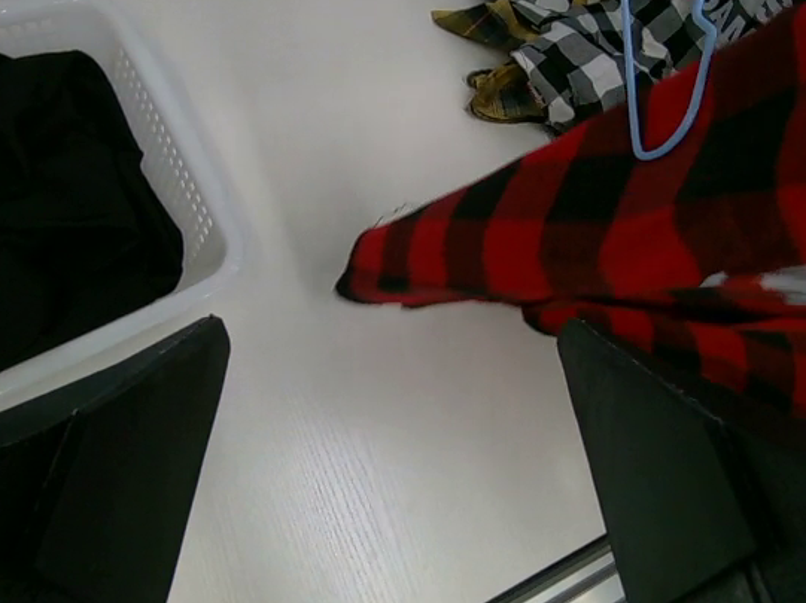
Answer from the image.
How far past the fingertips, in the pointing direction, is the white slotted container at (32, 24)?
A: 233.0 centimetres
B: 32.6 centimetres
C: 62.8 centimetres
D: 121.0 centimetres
B
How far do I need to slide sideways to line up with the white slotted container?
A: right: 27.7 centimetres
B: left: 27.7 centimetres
B
